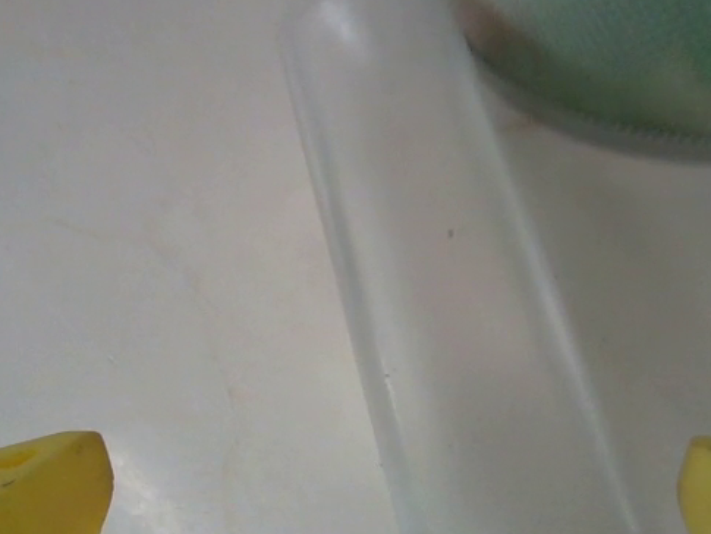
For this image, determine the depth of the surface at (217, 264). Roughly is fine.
22 cm

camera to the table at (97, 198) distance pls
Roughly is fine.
25 cm

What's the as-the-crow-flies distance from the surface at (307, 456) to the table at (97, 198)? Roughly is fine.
14 cm

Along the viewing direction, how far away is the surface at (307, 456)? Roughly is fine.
19 cm

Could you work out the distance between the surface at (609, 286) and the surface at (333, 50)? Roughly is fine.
14 cm

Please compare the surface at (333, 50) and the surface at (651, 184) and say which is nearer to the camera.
The surface at (651, 184)

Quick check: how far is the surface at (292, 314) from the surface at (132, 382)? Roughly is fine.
7 cm

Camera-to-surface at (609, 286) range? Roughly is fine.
18 cm

